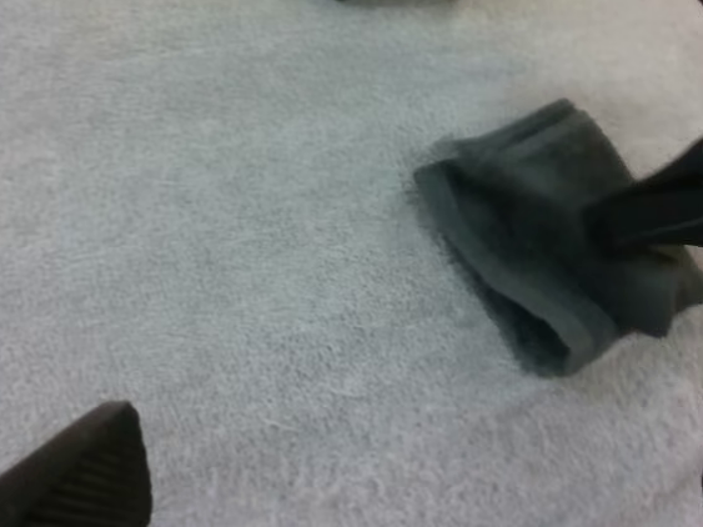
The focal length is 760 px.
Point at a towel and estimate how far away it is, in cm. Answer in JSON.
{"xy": [507, 201], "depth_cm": 43.4}
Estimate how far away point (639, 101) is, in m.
0.54
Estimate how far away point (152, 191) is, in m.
0.36
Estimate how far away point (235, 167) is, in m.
0.39
